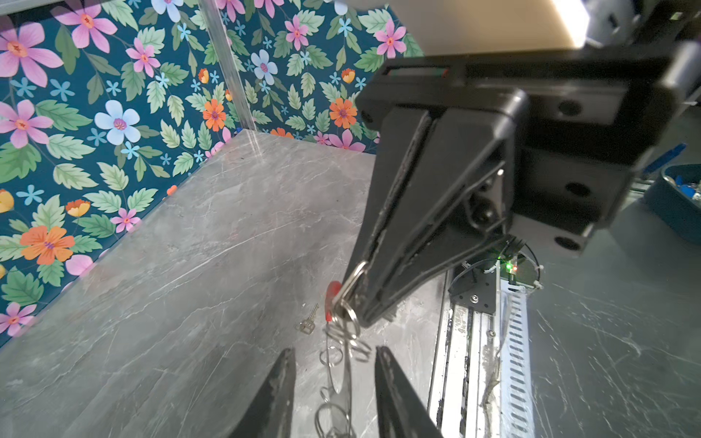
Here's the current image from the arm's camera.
Checking the surface at column 405, row 68 against the surface at column 51, row 403, the one with less depth is the surface at column 405, row 68.
With the surface at column 50, row 146 set to zero depth, the surface at column 212, row 135 sits at 31.5 cm.
The surface at column 99, row 45 appears at a camera distance of 49.3 cm.
In this image, the depth of the surface at column 121, row 182 is roughly 58.0 cm.
From where the picture was taken, the surface at column 113, row 285 is about 50.2 cm away.
The segment joining the surface at column 51, row 403 and the surface at column 405, row 68 has a length of 63.9 cm.
